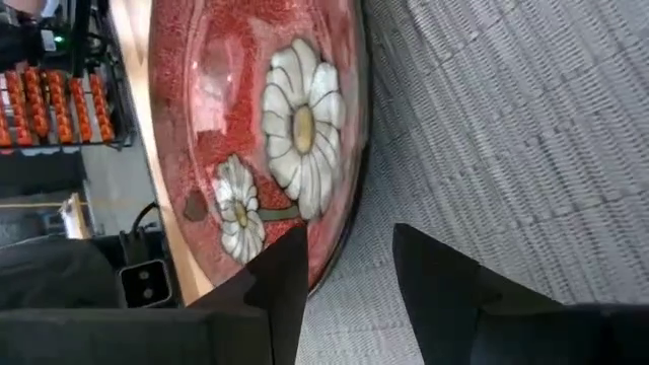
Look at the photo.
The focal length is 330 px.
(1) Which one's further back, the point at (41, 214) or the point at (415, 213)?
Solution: The point at (41, 214).
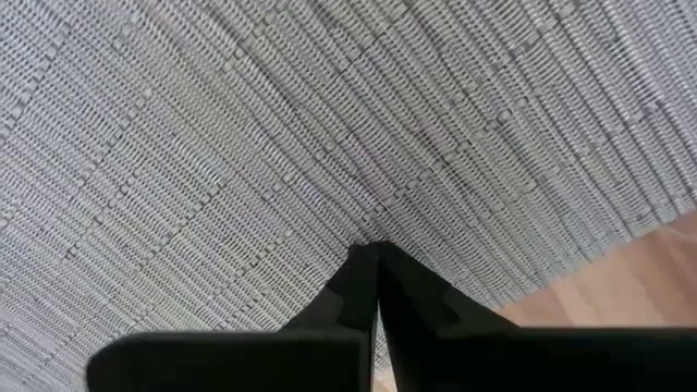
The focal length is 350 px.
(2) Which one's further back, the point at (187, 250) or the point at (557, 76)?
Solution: The point at (187, 250).
